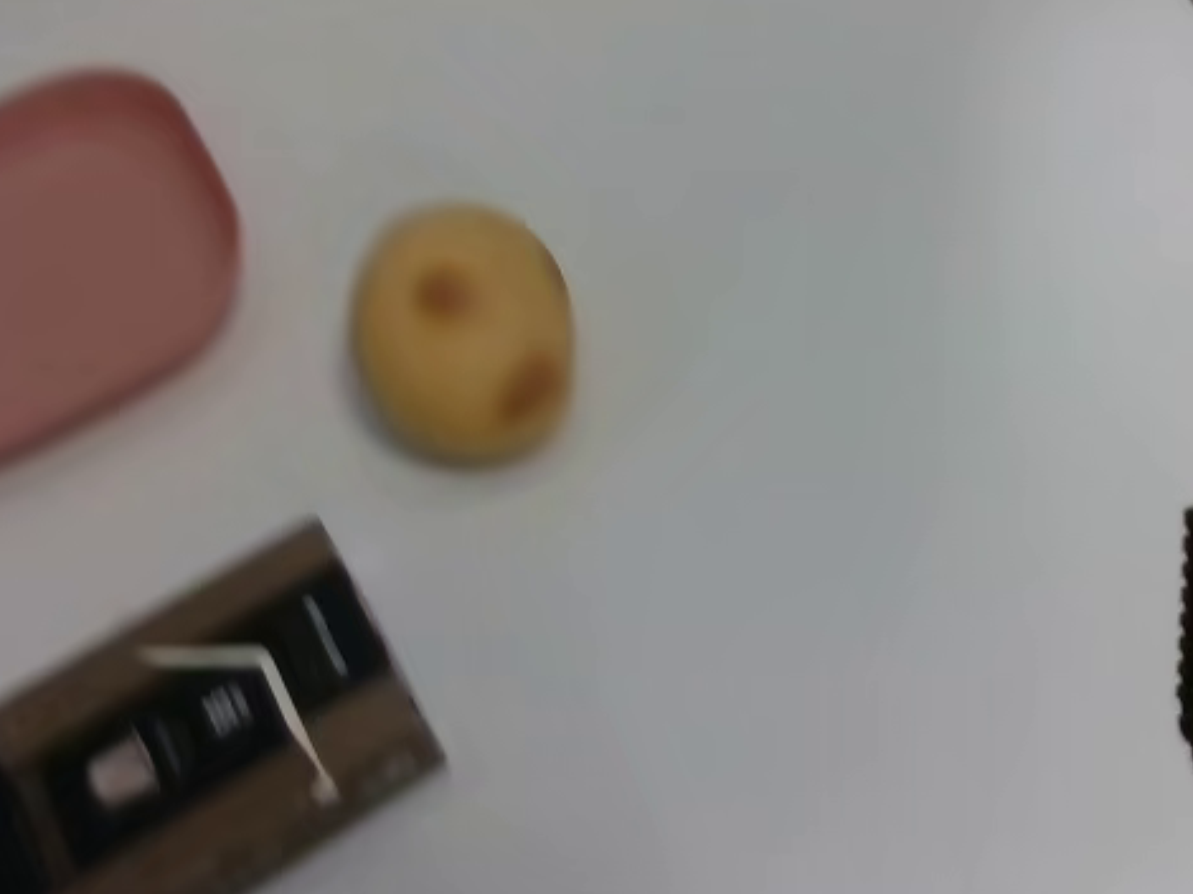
The distance from the camera to the box at (x=199, y=742) is 0.342 meters.
To fit around the egg at (x=460, y=333), the fingers should spread 0.058 meters.
The estimated depth of the egg at (x=460, y=333) from the camera is 0.389 meters.
